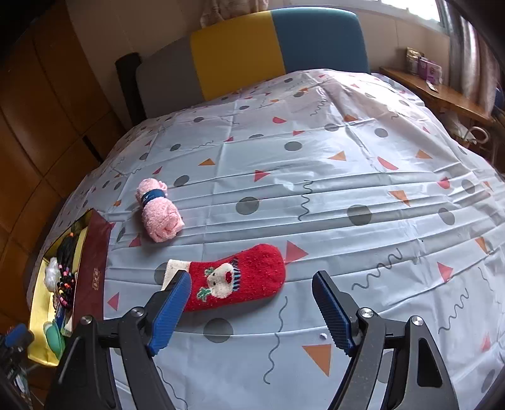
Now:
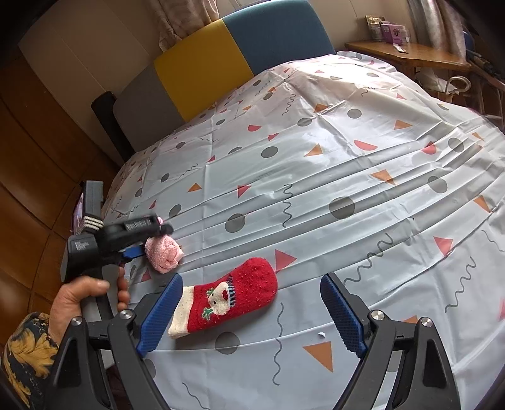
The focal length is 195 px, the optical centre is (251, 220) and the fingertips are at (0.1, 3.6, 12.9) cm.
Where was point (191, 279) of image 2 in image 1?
[188, 254]
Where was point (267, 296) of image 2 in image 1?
[274, 286]
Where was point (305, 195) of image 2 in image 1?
[325, 194]
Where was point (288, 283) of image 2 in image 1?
[296, 277]
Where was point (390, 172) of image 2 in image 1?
[407, 194]
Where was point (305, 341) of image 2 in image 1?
[305, 340]
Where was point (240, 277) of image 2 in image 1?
[248, 261]
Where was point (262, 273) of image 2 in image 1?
[273, 261]
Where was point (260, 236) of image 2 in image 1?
[273, 224]
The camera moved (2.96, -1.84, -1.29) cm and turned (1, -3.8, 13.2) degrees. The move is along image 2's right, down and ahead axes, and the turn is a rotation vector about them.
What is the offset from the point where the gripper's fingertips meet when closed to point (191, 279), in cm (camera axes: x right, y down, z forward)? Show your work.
Match in image 1: (188, 254)
Lens distortion: too large to triangulate
Depth: about 23.9 cm
Right of the camera: about -7.8 cm
Down from the camera: about 7.8 cm
Offset = (right, down, depth) - fingertips = (-7.8, 7.8, 23.9) - (0.1, 3.6, 12.9) = (-7.9, 4.2, 11.0) cm
Between the fingers? no
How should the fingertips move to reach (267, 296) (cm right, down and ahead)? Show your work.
Match in image 1: (274, 286)
Lens distortion: small
With the camera's turn undone = (274, 286) rotated by (-1, 3.8, -13.2) degrees = (303, 282)
Shift in x = 303 - 267 = 36 px
Pixels from centre = 303 - 251 = 52 px
Depth = (focal length * move right - pixels from centre * move ahead) / shift = (195 * 2.96 - 52 * (-1.29)) / 36 = (577.2 - (-67.08)) / 36 = 644.28 / 36 = 17.9 cm
Right of the camera: about 1.6 cm
Down from the camera: about 7.4 cm
Offset = (right, down, depth) - fingertips = (1.6, 7.4, 17.9) - (0.1, 3.6, 12.9) = (1.5, 3.8, 5.0) cm
Between the fingers? no
